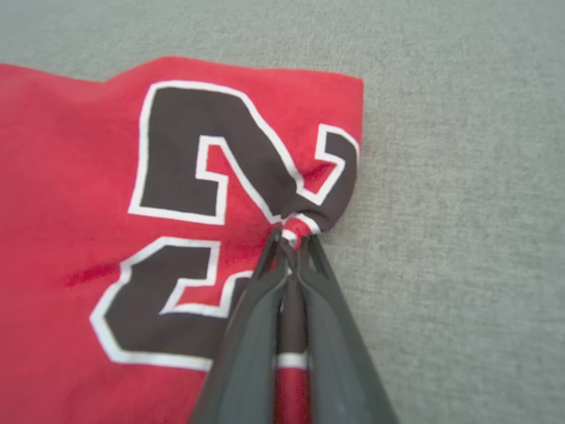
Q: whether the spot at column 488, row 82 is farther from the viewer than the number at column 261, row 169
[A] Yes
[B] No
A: [A]
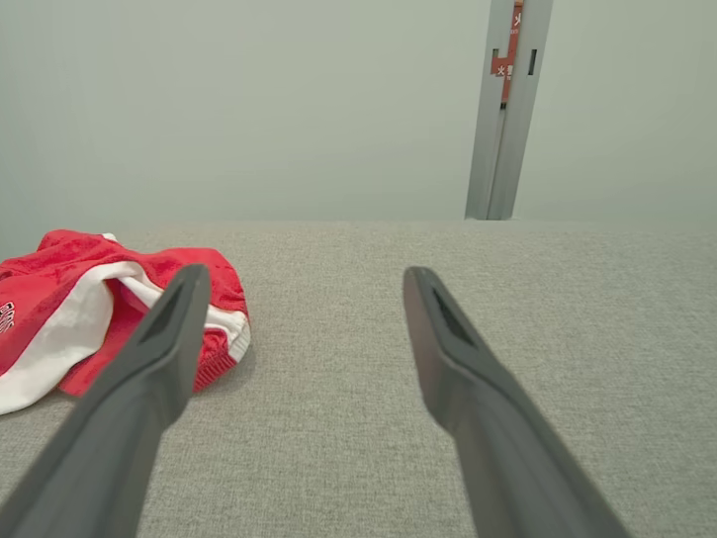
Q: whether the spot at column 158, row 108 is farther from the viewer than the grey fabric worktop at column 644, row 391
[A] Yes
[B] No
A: [A]
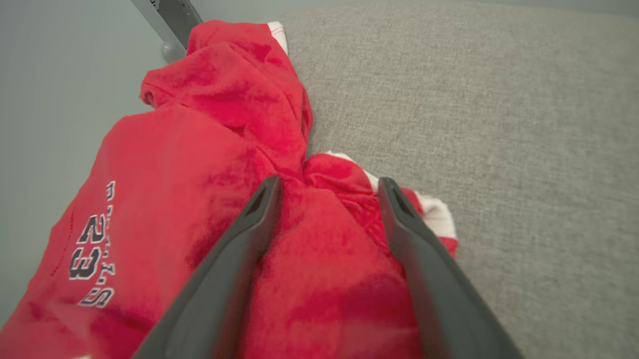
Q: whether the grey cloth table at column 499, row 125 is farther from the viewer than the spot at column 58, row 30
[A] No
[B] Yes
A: [A]
